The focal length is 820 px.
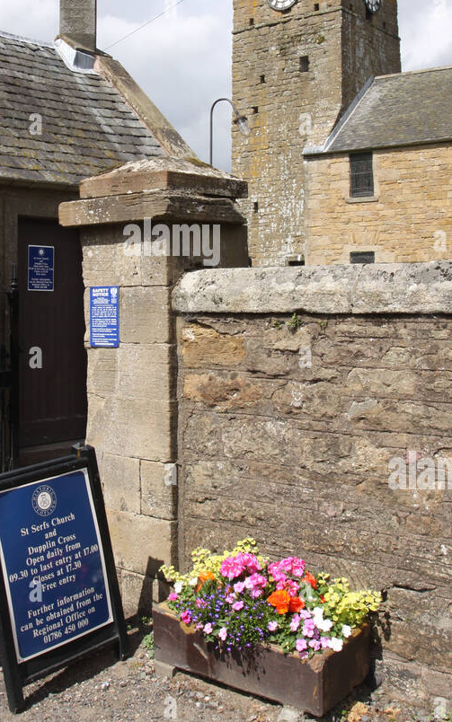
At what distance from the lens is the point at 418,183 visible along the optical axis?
25.4 meters

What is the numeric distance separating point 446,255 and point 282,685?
23.2m

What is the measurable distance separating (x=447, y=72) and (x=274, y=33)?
7.49 m

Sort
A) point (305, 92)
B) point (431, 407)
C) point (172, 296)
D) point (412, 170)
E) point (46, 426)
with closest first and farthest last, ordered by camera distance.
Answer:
point (431, 407) < point (172, 296) < point (46, 426) < point (412, 170) < point (305, 92)

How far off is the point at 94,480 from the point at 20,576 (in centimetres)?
68

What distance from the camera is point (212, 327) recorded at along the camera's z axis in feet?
15.1

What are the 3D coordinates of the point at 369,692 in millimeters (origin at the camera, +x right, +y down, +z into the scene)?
(672, 1558, 4083)

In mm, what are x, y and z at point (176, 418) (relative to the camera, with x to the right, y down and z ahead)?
(-290, 328, 4794)

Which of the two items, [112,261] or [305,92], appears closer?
[112,261]

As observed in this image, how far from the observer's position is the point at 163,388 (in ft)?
15.6

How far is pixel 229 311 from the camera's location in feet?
14.8

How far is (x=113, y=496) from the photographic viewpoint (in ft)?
16.7

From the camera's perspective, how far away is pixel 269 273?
14.4 ft

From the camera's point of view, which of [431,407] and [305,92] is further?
[305,92]

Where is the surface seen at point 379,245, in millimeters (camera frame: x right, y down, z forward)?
(4924, -3728, 26386)

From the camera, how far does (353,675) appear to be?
13.2 feet

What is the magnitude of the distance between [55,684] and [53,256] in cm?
633

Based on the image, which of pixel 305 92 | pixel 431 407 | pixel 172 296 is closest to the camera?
pixel 431 407

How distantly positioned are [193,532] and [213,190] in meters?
2.02

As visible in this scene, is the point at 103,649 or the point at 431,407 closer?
the point at 431,407

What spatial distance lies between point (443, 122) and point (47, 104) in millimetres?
17751

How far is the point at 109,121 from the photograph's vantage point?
11.4m

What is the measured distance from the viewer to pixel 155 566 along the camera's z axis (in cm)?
493
